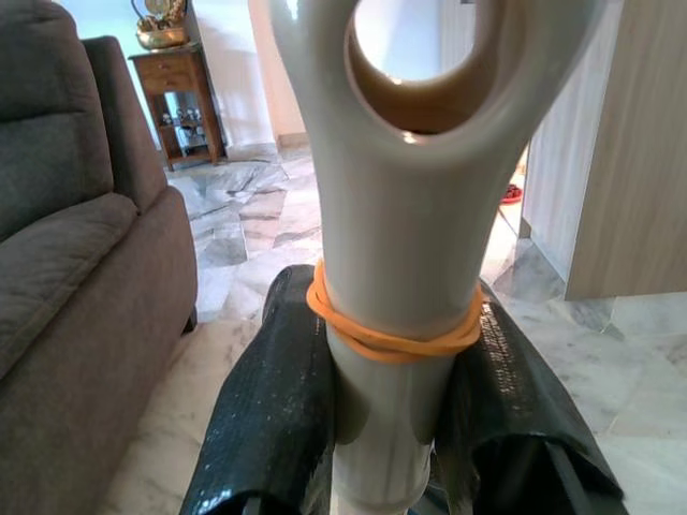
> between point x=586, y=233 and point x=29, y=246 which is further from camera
point x=586, y=233
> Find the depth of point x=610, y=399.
98.3 centimeters
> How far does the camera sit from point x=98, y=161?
93.1 centimeters
